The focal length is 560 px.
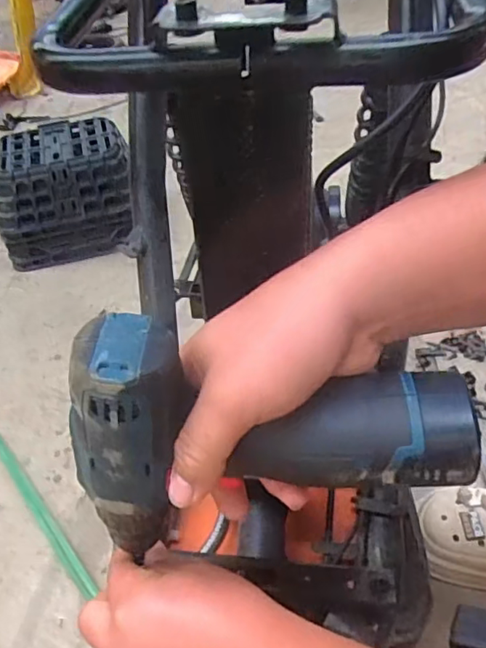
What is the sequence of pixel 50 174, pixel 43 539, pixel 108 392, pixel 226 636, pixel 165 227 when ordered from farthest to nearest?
pixel 50 174 > pixel 43 539 > pixel 165 227 > pixel 226 636 > pixel 108 392

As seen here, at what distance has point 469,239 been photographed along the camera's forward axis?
0.812 ft

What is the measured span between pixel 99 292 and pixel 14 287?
191 millimetres

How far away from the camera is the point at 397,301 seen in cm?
25.0

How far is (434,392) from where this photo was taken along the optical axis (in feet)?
0.869

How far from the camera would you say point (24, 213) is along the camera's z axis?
3.528 feet

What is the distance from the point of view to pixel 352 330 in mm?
249

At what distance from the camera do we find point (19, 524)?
0.765 metres

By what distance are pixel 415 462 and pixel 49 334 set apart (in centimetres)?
88.4

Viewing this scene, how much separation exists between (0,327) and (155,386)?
91.4 cm

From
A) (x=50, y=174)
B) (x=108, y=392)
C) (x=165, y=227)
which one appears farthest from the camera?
(x=50, y=174)

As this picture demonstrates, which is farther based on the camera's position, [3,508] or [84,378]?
[3,508]

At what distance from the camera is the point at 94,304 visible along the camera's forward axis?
106.9cm

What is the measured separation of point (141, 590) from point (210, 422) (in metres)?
0.132

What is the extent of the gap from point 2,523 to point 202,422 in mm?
652

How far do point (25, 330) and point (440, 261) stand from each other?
93.1 centimetres

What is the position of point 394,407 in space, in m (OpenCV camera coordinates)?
(0.068, 0.037, 0.255)

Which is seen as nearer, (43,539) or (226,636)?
(226,636)

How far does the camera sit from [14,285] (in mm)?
1135

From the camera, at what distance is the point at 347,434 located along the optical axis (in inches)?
10.05

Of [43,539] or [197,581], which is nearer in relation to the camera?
[197,581]

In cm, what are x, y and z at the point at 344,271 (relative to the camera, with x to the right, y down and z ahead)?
(4.4, -2.3, 24.3)

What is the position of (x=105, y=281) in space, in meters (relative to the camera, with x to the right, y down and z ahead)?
(-0.281, -0.087, 1.121)
